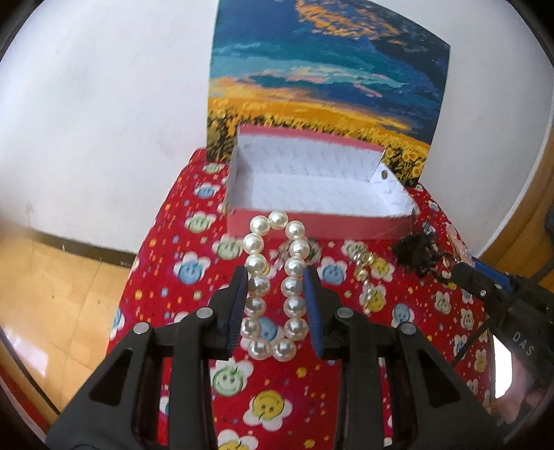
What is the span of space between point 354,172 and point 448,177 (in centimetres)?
38.8

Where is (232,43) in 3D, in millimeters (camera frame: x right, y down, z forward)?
(-70, -306, 267)

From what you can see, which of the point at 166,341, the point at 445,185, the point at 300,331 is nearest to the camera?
the point at 166,341

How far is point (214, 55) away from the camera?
0.278m

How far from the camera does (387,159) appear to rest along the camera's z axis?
402mm

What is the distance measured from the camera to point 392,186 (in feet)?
1.128

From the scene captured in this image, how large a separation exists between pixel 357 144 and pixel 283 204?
0.180 m

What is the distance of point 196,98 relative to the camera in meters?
0.365

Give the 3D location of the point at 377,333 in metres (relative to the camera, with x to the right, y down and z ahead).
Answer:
(0.039, 0.042, 0.065)

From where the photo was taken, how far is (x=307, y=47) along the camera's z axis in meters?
0.275

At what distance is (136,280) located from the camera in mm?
194

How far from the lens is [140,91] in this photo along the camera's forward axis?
0.335 m

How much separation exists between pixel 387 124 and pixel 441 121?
0.692ft

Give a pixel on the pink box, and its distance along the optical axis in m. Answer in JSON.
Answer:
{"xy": [322, 230], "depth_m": 0.260}

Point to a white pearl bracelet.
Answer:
[274,277]

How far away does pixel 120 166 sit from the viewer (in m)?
0.453

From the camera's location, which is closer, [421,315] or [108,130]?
[421,315]

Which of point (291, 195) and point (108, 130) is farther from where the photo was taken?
point (108, 130)

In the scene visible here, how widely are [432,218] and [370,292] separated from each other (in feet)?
0.883
